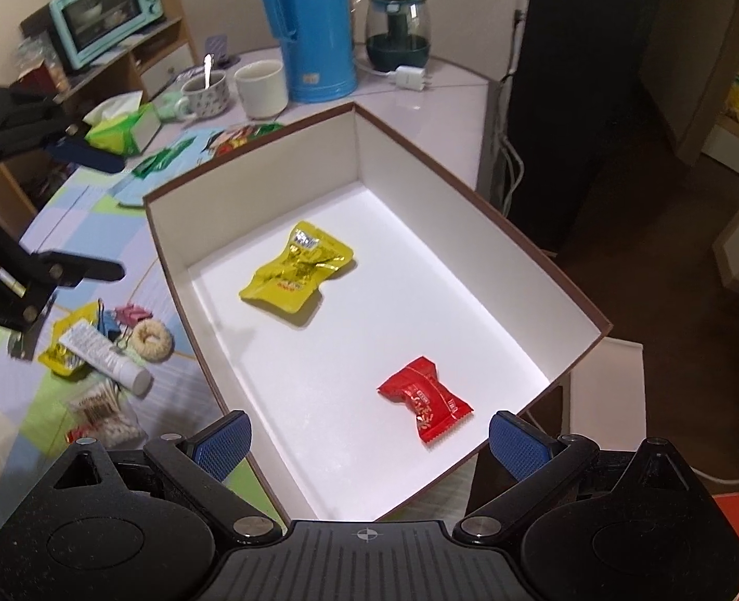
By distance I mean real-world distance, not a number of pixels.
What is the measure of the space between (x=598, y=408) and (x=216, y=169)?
2.772ft

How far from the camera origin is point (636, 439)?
2.236 feet

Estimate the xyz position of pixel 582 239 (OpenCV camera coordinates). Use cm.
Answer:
(86.4, -25.7, 140.5)

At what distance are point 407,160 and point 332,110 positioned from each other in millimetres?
105

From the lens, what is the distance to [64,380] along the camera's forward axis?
13.60 inches

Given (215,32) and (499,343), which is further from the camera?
(215,32)

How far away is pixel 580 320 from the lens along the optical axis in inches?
10.24

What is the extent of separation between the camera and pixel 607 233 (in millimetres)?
1431

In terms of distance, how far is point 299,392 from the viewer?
1.114ft

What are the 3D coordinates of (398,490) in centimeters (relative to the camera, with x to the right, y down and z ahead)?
(2.4, 15.5, 29.0)

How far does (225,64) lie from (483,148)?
2.106 feet

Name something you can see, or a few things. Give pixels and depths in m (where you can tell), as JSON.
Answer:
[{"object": "box", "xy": [550, 268], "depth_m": 0.266}, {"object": "ring", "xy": [152, 340]}, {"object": "red packet", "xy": [425, 396], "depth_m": 0.310}, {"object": "tube", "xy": [105, 352], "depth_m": 0.337}]

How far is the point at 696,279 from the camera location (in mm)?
1314

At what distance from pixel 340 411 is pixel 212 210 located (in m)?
0.246

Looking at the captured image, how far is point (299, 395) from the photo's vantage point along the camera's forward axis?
0.338m

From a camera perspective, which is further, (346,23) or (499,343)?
(346,23)

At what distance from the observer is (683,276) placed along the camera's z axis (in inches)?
52.05

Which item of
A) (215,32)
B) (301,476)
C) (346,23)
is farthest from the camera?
(215,32)
